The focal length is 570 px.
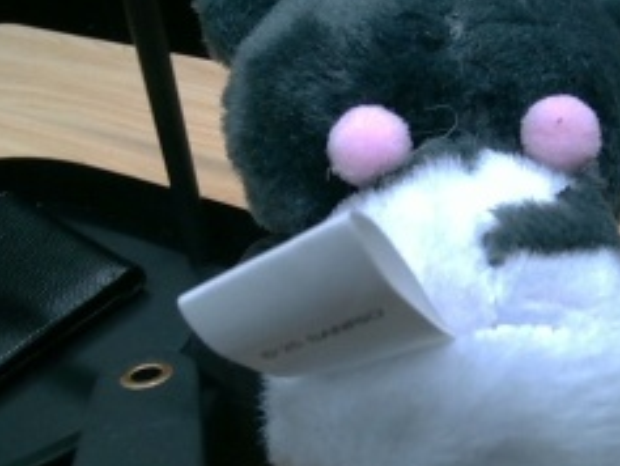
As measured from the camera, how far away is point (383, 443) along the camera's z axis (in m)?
0.060

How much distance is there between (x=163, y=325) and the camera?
0.826 ft

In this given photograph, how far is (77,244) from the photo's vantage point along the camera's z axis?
27.2cm

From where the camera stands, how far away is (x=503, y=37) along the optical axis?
69 millimetres

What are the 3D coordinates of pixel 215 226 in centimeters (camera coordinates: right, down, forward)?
(-4.2, -0.3, 27.3)

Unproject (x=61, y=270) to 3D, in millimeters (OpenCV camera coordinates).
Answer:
(-104, 17, 260)

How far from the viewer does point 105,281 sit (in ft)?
0.832

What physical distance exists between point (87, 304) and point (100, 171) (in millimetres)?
81

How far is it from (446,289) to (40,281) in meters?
0.235

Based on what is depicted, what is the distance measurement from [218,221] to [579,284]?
22.6 cm

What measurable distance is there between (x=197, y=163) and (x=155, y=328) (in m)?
0.144

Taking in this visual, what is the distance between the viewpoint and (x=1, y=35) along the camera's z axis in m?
0.579

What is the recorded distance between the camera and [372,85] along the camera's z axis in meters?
0.071

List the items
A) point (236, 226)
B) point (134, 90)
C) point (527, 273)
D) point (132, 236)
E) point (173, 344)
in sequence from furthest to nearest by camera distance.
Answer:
point (134, 90)
point (132, 236)
point (236, 226)
point (173, 344)
point (527, 273)

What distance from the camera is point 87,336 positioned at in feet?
0.821

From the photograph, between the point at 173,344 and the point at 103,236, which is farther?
the point at 103,236

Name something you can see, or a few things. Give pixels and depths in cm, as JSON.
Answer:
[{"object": "plush toy", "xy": [464, 333], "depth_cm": 5.7}]

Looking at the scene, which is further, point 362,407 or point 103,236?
point 103,236
